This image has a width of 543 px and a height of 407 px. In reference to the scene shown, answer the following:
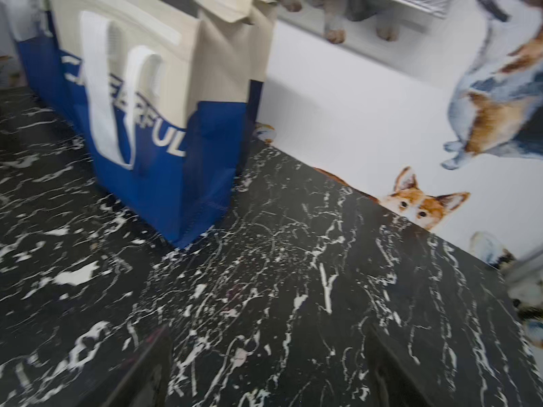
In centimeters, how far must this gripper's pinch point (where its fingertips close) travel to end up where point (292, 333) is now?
22.8

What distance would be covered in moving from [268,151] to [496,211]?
52.1 cm

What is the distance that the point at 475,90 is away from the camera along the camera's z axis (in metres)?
0.422

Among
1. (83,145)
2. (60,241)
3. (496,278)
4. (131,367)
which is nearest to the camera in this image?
(131,367)

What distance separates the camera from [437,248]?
1.656 ft

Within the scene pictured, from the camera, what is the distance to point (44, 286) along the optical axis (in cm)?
25.6

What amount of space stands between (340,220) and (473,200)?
11.94 inches

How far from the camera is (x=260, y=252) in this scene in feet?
1.206

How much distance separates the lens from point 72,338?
23.1 cm

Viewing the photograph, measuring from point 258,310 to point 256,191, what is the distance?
227 mm

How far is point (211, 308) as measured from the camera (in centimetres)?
28.9

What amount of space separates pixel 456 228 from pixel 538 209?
0.441 ft

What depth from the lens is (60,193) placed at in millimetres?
342

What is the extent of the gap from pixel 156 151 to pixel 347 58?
1.422 feet

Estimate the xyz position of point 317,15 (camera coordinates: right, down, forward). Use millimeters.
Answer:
(95, -361, 473)

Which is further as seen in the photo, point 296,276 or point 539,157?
point 539,157

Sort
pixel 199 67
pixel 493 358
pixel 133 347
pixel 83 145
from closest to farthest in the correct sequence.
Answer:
1. pixel 199 67
2. pixel 133 347
3. pixel 493 358
4. pixel 83 145

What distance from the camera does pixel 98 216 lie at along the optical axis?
0.333 metres

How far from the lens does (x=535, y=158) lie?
43.0cm

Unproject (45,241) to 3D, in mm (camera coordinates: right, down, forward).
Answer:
(-289, 45, 289)

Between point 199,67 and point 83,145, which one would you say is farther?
point 83,145

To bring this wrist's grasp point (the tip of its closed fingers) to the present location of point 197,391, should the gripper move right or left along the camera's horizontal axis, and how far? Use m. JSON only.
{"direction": "left", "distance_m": 0.020}

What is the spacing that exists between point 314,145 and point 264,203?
241 millimetres

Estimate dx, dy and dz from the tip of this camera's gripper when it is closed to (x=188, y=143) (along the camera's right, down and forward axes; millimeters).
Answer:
(-90, -112, 152)

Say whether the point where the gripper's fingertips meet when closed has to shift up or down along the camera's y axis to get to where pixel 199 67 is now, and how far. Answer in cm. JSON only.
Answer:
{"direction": "up", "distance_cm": 17.0}

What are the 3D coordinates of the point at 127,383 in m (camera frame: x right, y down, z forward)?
(-0.042, 0.048, 0.065)

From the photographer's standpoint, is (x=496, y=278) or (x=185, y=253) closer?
(x=185, y=253)
